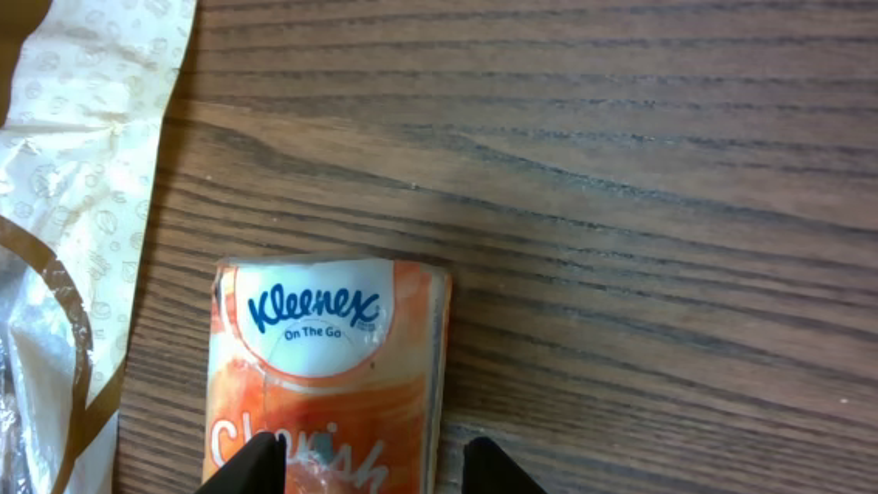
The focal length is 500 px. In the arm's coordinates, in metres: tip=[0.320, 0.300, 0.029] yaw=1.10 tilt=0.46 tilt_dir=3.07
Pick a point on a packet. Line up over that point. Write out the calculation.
Packet: pixel (325, 370)
Going straight down, the gripper lands at: (386, 443)
Error right in the picture ~ -0.012 m
Error up in the picture ~ 0.015 m
Picture right, in the arm's axes = (cos(yaw), sin(yaw)) = (cos(1.10), sin(1.10)) = (0.454, 0.891)
Picture up, in the arm's axes = (-sin(yaw), cos(yaw)) = (-0.891, 0.454)
Move = error right * picture right + error up * picture up = -0.012 * (0.454, 0.891) + 0.015 * (-0.891, 0.454) = (-0.019, -0.004) m
Target = tip + move = (0.320, 0.300) + (-0.019, -0.004) = (0.301, 0.296) m
Distance to move = sqrt((-0.019)**2 + (-0.004)**2) = 0.019 m
Lined up already (within 0.02 m)? 0.019 < 0.02, so yes
